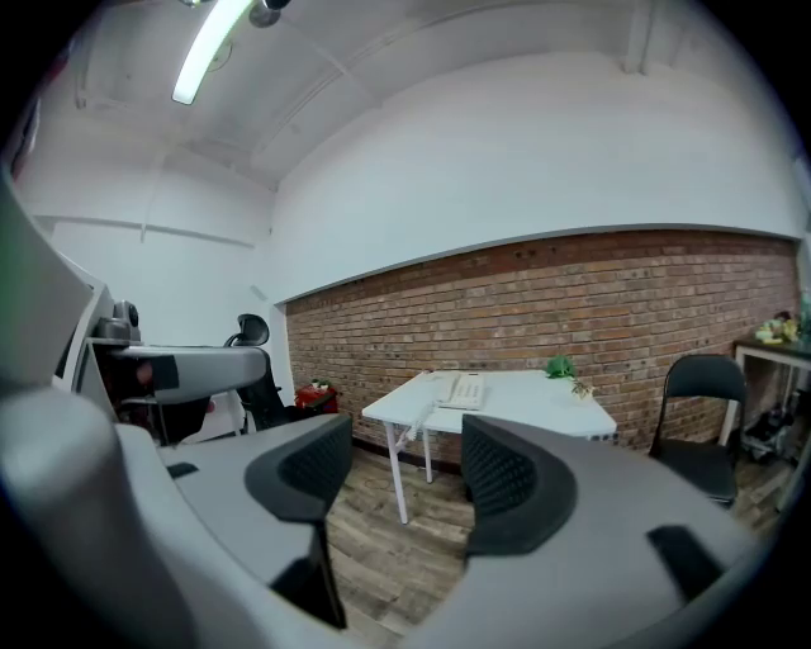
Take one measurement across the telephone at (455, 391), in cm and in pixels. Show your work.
True size ≈ 16.3 cm
Edge pixels: (437, 391), (483, 391)
Apparent size = 483 − 437 = 46 px
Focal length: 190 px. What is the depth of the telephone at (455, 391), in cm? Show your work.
Depth = focal length × true size / apparent size = 190 × 16.3 / 46 = 67.3 cm
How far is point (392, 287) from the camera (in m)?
1.283
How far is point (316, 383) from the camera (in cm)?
158.9
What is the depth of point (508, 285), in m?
0.930
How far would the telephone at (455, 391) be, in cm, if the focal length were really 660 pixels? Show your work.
Depth = focal length × true size / apparent size = 660 × 16.3 / 46 = 233.9 cm
